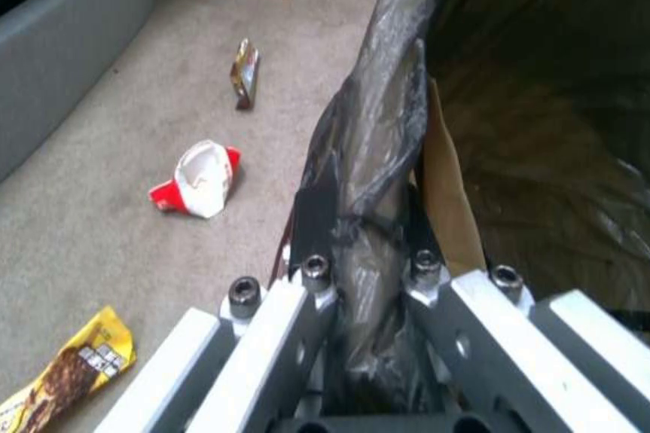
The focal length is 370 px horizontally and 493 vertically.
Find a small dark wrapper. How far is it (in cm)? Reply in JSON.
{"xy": [246, 73], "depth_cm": 90.1}
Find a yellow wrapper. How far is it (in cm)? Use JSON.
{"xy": [62, 373], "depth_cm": 42.9}
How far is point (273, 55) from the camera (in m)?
1.014
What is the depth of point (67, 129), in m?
0.758
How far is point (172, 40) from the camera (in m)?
1.019
